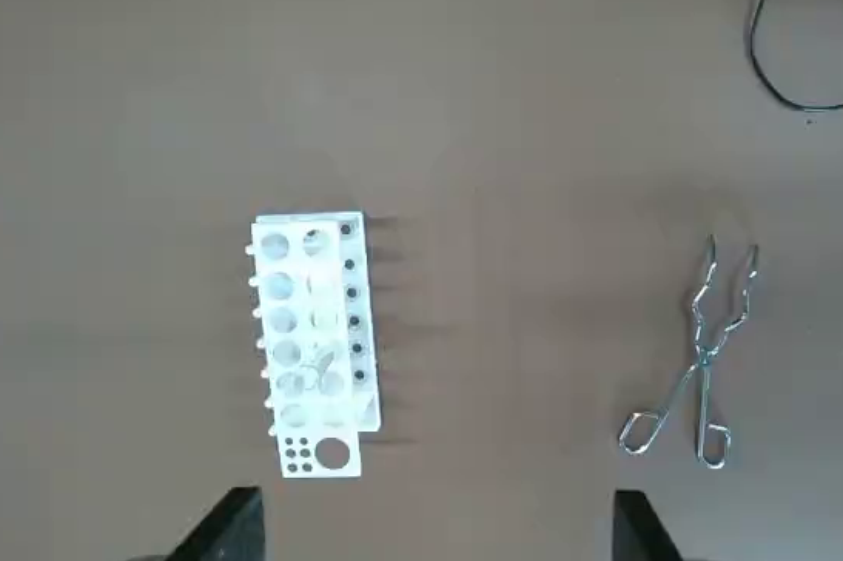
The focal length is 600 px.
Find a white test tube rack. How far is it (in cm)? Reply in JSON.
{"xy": [316, 342], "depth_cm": 49.4}
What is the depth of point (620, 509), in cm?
14.3
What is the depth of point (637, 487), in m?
0.62
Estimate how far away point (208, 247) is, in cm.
57.4
